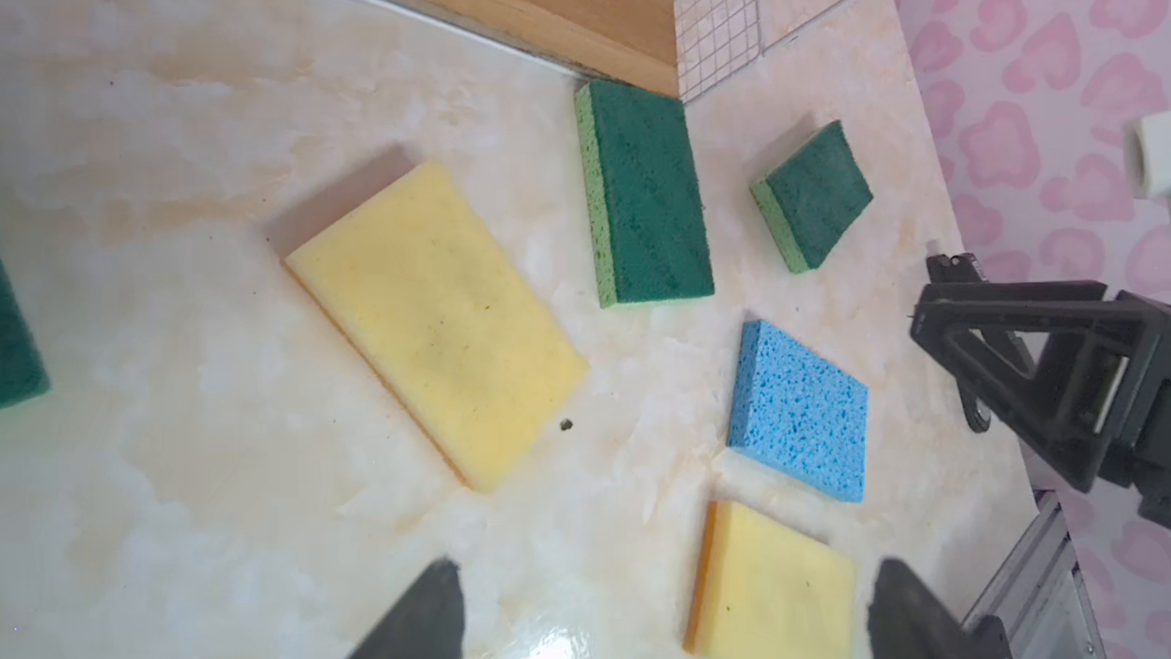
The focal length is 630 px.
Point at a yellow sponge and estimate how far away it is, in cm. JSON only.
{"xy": [409, 273], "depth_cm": 24.8}
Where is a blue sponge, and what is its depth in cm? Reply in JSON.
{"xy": [801, 402], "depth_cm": 40.5}
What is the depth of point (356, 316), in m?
0.232
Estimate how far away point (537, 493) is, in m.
0.285
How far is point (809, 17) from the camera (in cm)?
56.0
